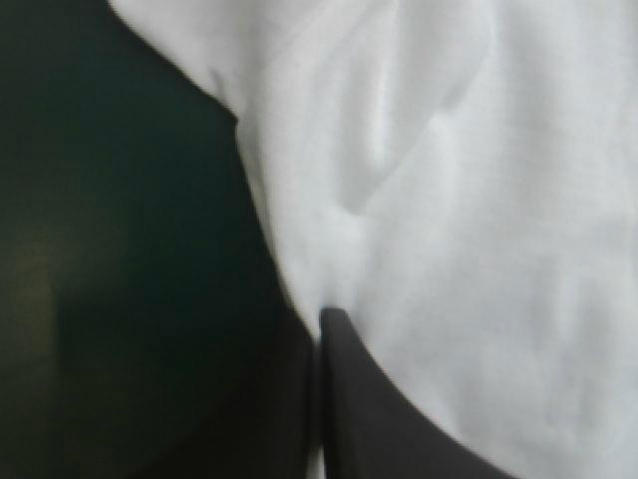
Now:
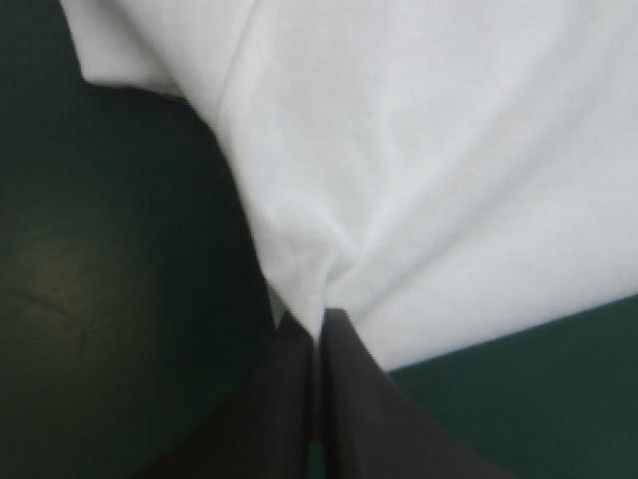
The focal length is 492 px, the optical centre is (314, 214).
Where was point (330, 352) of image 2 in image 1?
on the gripper
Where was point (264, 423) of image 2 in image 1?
on the gripper
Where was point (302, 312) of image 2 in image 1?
moved
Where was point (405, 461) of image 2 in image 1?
on the gripper
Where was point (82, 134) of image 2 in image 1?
out of view
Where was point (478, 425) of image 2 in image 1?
out of view
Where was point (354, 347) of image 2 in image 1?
on the gripper
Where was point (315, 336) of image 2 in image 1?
on the gripper
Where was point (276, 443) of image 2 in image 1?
on the gripper
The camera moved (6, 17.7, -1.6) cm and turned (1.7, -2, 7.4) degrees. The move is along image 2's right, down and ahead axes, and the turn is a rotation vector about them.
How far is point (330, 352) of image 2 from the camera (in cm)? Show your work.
Match in image 1: it moves with the camera, so can't triangulate
Depth ≈ 9.4 cm
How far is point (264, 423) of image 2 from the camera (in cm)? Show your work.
Match in image 1: it moves with the camera, so can't triangulate
Depth ≈ 7.1 cm
